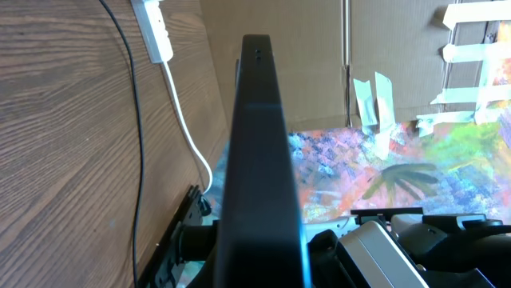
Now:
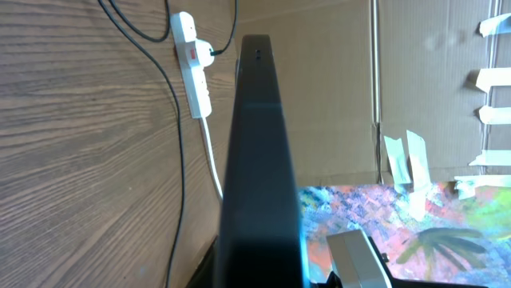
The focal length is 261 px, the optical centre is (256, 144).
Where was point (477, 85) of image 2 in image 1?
[443, 22]
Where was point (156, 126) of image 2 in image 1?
[109, 70]
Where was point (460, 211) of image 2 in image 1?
[419, 148]
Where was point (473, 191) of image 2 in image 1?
[432, 128]
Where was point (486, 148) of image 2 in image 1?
[446, 86]
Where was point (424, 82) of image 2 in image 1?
[393, 20]
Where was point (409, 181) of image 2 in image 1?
[375, 122]
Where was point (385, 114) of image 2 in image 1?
[354, 56]
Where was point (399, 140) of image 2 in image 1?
[368, 82]
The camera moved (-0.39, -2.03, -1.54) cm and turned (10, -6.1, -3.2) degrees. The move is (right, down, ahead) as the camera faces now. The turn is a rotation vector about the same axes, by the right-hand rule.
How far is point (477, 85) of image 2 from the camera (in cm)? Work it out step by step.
Same point in image 1: (443, 22)
Lens distortion: small
Without the rotation = (443, 22) rotated by (-10, 6.1, 3.2) degrees = (480, 77)
Disparity in y = 77 - 85 = -8 px, too small to triangulate
Depth by eye ~ 75.2 cm
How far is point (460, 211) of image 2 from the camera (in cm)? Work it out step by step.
Same point in image 1: (419, 148)
Lens distortion: small
Without the rotation = (419, 148) rotated by (-10, 6.1, 3.2) degrees = (463, 207)
Disparity in y = 207 - 211 = -4 px, too small to triangulate
Depth by eye ~ 87.3 cm
